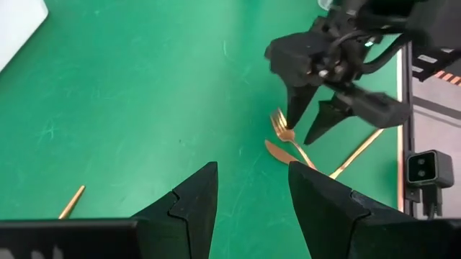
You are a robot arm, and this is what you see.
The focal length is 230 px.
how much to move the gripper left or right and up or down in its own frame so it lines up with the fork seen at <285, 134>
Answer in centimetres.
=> Aligning the claw with the fork seen at <285, 134> in the tool frame takes 7 cm right and 7 cm down.
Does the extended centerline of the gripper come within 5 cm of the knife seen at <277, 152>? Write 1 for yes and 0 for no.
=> 0
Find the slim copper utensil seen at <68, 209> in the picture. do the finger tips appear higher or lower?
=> The finger tips are higher in the picture.
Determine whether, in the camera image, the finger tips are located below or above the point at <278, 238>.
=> In the camera image, the finger tips are above the point at <278, 238>.
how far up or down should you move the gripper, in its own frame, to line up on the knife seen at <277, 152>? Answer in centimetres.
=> The TCP, moving up or down in the end effector's frame to center on the knife seen at <277, 152>, needs to go 9 cm down.
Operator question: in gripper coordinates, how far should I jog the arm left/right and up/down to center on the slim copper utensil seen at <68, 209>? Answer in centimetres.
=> The gripper should go 20 cm left and 12 cm down.
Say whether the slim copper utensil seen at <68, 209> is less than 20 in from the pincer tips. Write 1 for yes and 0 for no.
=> 1
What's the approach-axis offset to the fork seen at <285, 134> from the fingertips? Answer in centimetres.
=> I'd say 23 cm.
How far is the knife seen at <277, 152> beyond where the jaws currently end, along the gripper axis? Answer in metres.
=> That'd be 0.21 m.
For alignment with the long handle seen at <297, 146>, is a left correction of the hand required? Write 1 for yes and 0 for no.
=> 0
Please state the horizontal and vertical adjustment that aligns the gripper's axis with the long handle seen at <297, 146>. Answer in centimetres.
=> Aligning the claw with the long handle seen at <297, 146> in the tool frame takes 8 cm right and 8 cm down.
